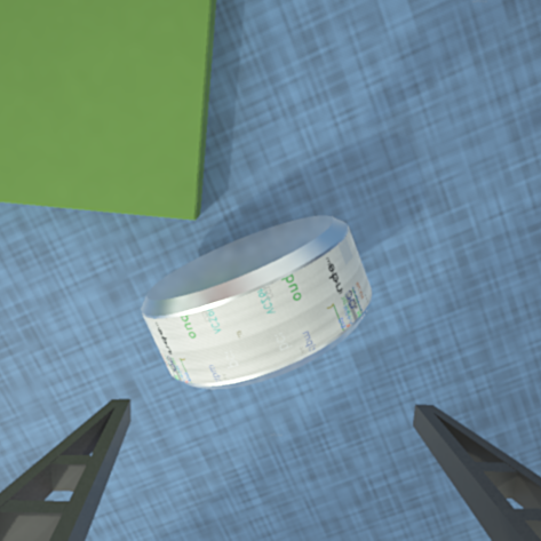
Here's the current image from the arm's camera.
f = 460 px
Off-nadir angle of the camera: 13°
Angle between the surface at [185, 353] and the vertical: 52°
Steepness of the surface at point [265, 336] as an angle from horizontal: 4°
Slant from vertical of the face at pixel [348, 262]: 33°
